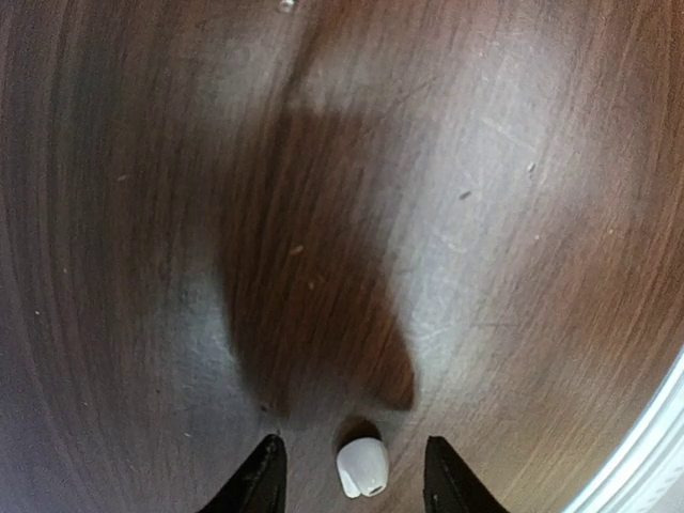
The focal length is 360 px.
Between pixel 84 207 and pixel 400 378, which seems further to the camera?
pixel 400 378

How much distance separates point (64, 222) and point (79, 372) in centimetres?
5.0

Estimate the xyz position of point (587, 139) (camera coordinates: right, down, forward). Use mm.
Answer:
(63, -34, 77)

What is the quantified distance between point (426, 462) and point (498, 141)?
0.289 feet

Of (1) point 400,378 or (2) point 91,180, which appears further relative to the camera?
(1) point 400,378

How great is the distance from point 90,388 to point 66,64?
9.7cm

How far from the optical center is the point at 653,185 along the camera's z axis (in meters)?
0.08

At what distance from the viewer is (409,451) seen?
0.359 ft

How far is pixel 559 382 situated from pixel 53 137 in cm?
16.9

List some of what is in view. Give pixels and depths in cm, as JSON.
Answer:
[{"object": "white earbud", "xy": [363, 469], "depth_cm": 9.8}]

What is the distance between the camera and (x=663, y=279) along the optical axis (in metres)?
0.10

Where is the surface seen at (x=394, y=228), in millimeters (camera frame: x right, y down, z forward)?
(10, -9, 82)

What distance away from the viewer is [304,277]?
0.09 meters

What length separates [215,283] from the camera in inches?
3.29

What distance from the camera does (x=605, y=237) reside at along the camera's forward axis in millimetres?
88

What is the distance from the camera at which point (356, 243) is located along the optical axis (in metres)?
0.08

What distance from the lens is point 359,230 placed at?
0.08 m
